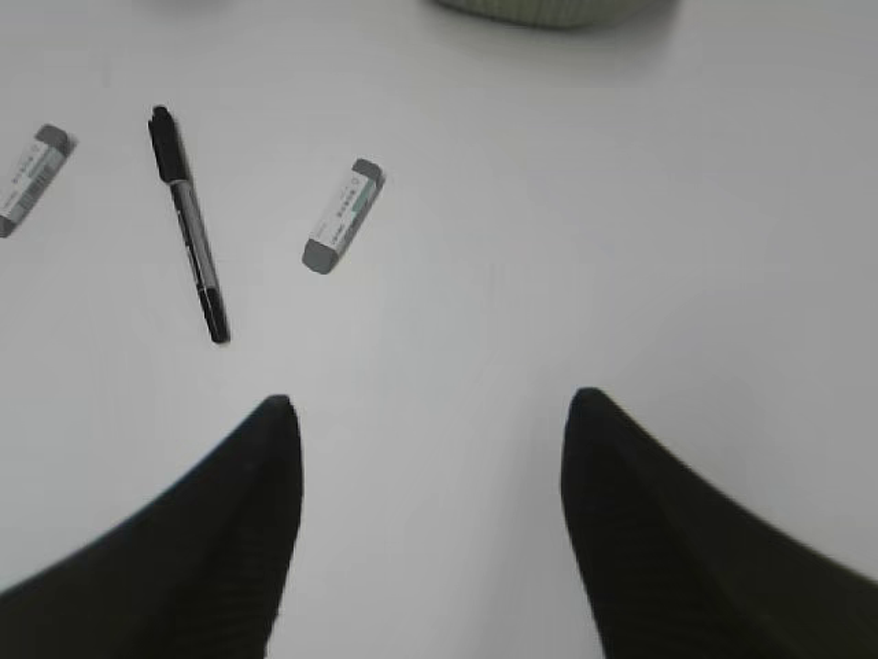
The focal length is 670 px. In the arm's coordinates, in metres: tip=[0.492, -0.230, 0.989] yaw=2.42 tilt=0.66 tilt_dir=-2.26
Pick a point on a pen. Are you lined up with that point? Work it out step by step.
Pen: pixel (174, 175)
Where the gripper would land, going straight down: (440, 457)
Error right in the picture ~ -0.137 m
Error up in the picture ~ 0.147 m
Picture right, in the arm's axes = (cos(yaw), sin(yaw)) = (cos(2.42), sin(2.42)) = (-0.751, 0.661)
Picture up, in the arm's axes = (-sin(yaw), cos(yaw)) = (-0.661, -0.751)
Move = error right * picture right + error up * picture up = -0.137 * (-0.751, 0.661) + 0.147 * (-0.661, -0.751) = (0.006, -0.201) m
Target = tip + move = (0.492, -0.230) + (0.006, -0.201) = (0.498, -0.431) m
Length of the move = sqrt(0.006**2 + (-0.201)**2) = 0.201 m
Lined up (within 0.02 m)? 0.201 >= 0.02, so no
